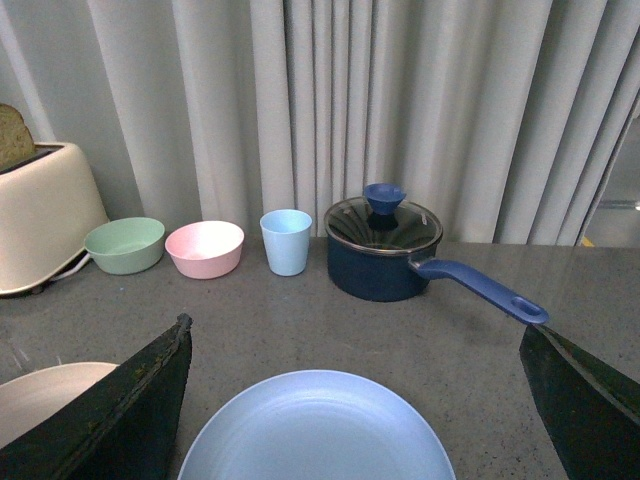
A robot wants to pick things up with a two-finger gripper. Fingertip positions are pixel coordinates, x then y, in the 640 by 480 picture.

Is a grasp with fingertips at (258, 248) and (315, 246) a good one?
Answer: Yes

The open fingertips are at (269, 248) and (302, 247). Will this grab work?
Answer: No

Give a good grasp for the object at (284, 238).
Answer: [[256, 248], [315, 248]]

